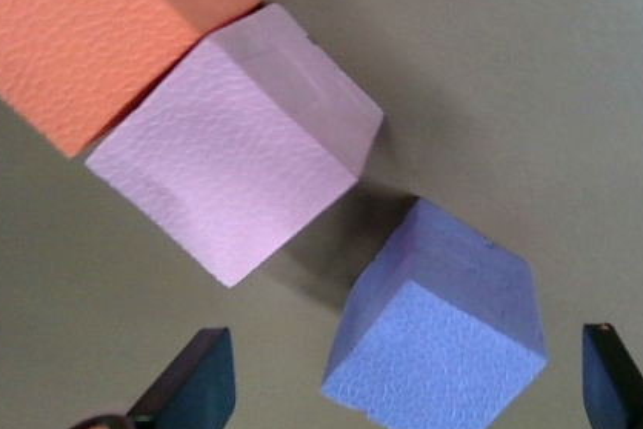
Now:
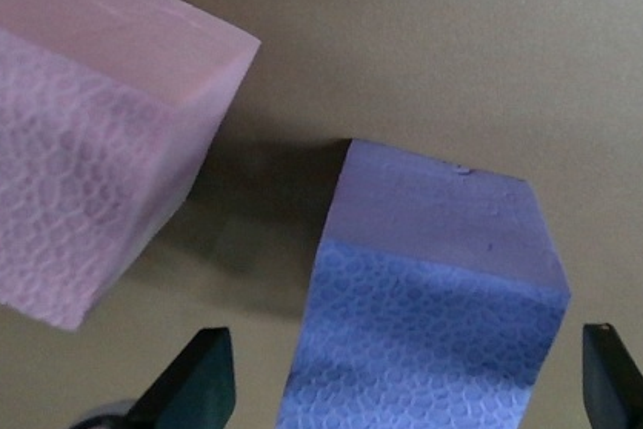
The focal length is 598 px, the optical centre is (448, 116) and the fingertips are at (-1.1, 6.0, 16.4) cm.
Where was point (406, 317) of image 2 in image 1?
[440, 343]
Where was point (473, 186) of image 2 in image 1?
[494, 259]
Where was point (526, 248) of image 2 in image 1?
[524, 319]
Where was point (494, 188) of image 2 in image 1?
[507, 264]
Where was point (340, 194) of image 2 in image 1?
[414, 245]
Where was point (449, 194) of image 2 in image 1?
[479, 262]
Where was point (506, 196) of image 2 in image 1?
[515, 273]
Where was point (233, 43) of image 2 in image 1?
[367, 112]
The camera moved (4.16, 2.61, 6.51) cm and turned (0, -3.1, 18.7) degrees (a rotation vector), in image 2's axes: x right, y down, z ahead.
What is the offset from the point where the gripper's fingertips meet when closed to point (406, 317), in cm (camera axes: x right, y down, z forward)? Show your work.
In image 1: (440, 343)
Lens distortion: small
Without the rotation = (440, 343) rotated by (0, 3.1, -18.7) degrees = (545, 329)
Parallax in x = 545 − 406 = 139 px
Pixels from centre = 545 − 448 = 97 px
Depth = (focal length × move right − pixels from centre × move ahead) / parallax = (598 × 4.16 − 97 × 6.51) / 139 = (2487.68 − 631.47) / 139 = 1856.21 / 139 = 13.4 cm
Right of the camera = (x − centre x) × depth / focal length = (406 − 448) × 13.4 / 598 = -0.9 cm
Down from the camera = (y − centre y) × depth / focal length = (317 − 116) × 13.4 / 598 = 4.5 cm
Offset = (right, down, depth) − fingertips = (-0.9, 4.5, 13.4) − (-1.1, 6.0, 16.4) = (0.2, -1.5, -3.0) cm
Is that point where the fingertips would close? maybe
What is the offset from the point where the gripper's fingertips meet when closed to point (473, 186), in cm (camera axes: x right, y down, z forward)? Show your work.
In image 1: (494, 259)
Lens distortion: small
Without the rotation = (494, 259) rotated by (0, 3.1, -18.7) degrees = (570, 232)
Parallax in x = 570 − 473 = 97 px
Pixels from centre = 570 − 448 = 122 px
Depth = (focal length × move right − pixels from centre × move ahead) / parallax = (598 × 4.16 − 122 × 6.51) / 97 = (2487.68 − 794.22) / 97 = 1693.46 / 97 = 17.5 cm
Right of the camera = (x − centre x) × depth / focal length = (473 − 448) × 17.5 / 598 = 0.7 cm
Down from the camera = (y − centre y) × depth / focal length = (186 − 116) × 17.5 / 598 = 2.0 cm
Offset = (right, down, depth) − fingertips = (0.7, 2.0, 17.5) − (-1.1, 6.0, 16.4) = (1.8, -4.0, 1.1) cm
Is that point where the fingertips would close? no
